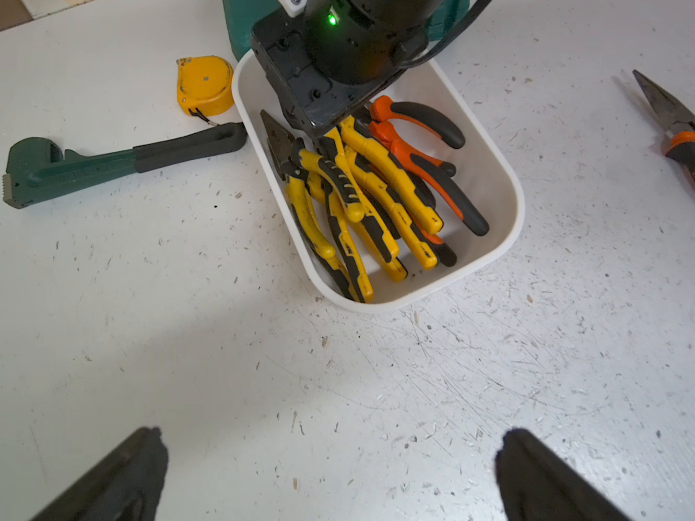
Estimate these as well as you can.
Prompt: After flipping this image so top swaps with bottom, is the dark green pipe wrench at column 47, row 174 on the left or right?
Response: Left

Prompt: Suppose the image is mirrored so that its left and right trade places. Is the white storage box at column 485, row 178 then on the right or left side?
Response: Left

